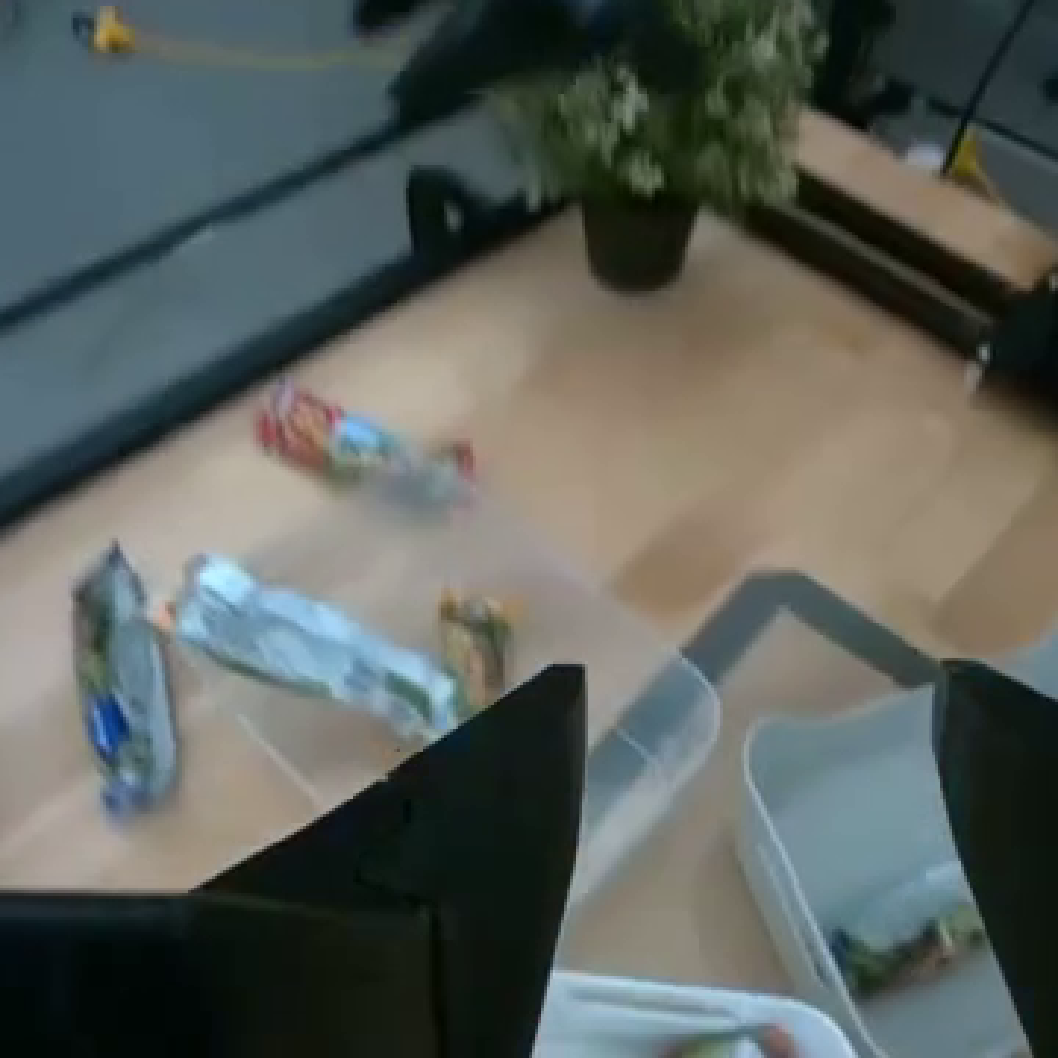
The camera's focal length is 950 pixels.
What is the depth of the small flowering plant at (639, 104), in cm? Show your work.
Actual span ≈ 17.2 cm
Endpoints: (501, 104), (800, 104)
Span in pixels = 800 − 501 = 299 px
Distance from the camera = focal length × actual span ÷ span in pixels = 950 × 17.2 ÷ 299 = 54.6 cm
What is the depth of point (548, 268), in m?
0.666
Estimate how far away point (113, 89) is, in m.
2.291
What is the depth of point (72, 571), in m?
0.480
